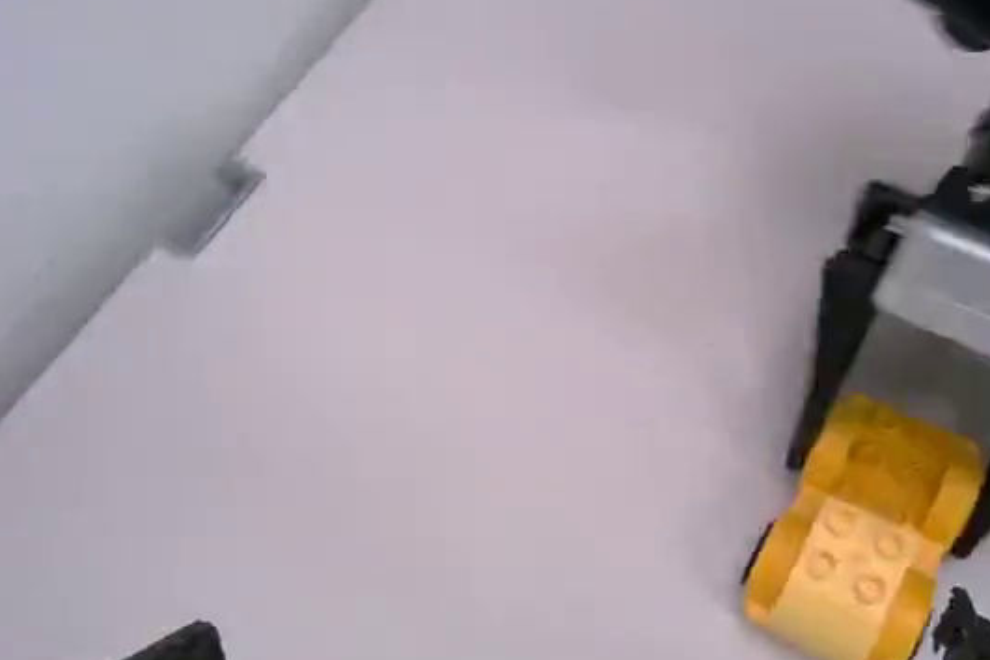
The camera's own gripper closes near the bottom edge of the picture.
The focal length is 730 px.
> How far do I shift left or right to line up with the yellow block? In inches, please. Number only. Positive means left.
-3.3
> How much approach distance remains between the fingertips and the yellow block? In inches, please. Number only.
4.5
